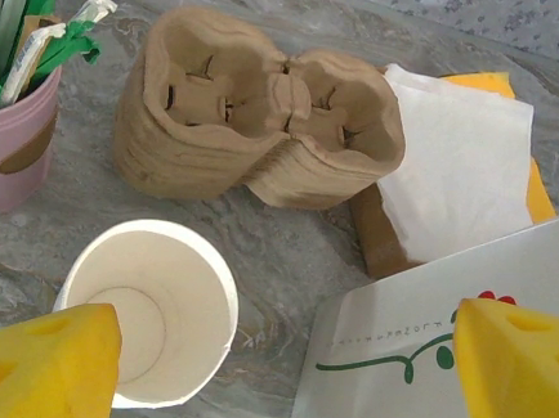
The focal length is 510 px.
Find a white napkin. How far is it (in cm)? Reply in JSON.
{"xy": [456, 190], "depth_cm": 53.1}
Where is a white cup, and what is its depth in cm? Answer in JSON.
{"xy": [166, 281], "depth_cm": 32.0}
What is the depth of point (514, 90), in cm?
73.2
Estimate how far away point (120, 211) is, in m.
0.423
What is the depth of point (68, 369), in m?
0.073
